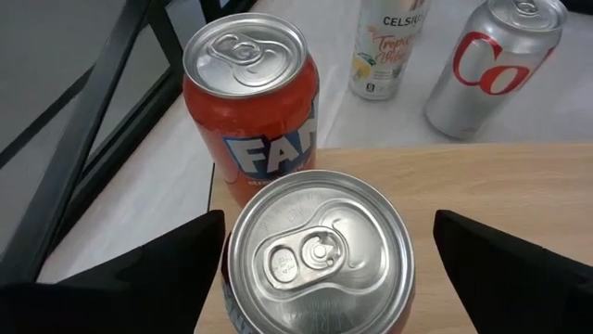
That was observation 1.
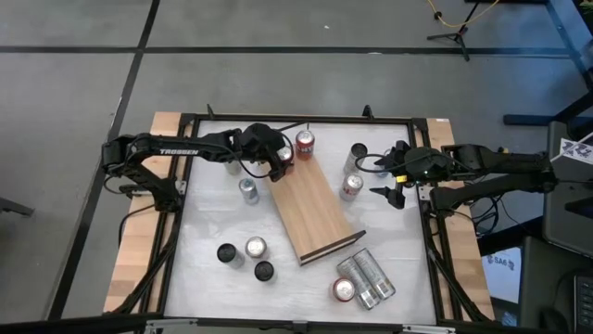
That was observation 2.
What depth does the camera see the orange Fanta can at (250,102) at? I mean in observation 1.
12.3 cm

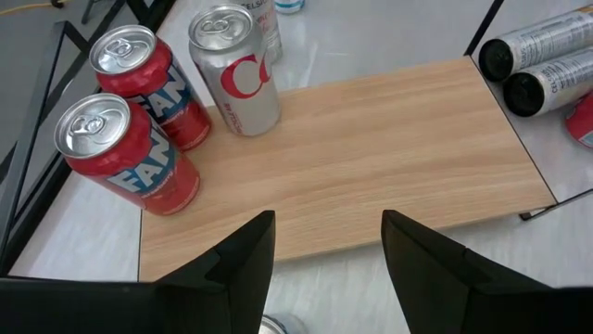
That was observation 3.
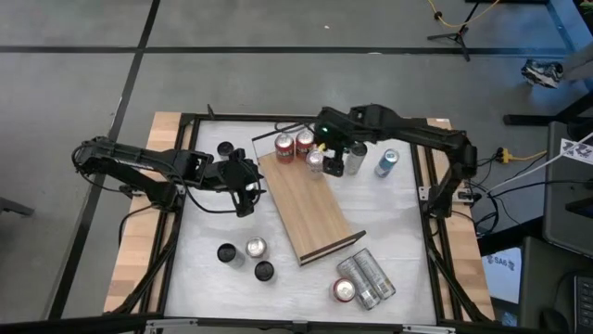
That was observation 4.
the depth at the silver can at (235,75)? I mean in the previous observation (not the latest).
25.1 cm

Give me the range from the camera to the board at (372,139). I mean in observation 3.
32.0 cm

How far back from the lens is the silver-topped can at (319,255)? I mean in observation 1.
8.9 cm

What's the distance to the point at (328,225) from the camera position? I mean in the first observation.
9.5 cm

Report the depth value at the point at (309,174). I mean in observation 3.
30.8 cm

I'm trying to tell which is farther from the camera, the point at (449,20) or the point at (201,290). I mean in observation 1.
The point at (449,20)

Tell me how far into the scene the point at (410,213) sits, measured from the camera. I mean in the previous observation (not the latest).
28.3 cm

